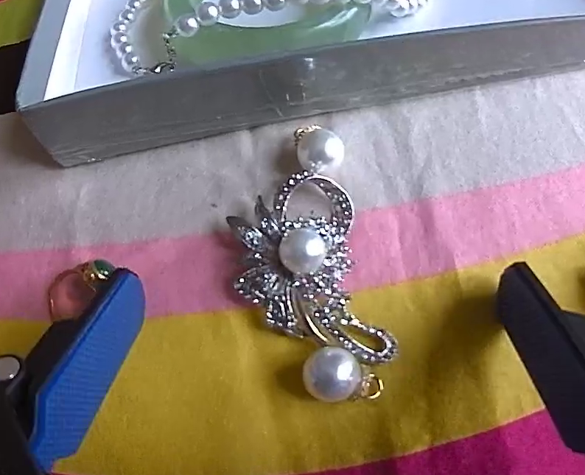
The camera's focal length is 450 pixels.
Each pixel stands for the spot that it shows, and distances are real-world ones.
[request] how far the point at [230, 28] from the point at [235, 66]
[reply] ~2.8 centimetres
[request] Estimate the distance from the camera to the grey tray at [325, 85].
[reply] ~12.8 centimetres
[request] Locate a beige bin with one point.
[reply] I can't answer that: there isn't a beige bin in the photo.
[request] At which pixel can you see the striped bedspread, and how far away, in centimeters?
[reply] [472, 121], 13.9 centimetres
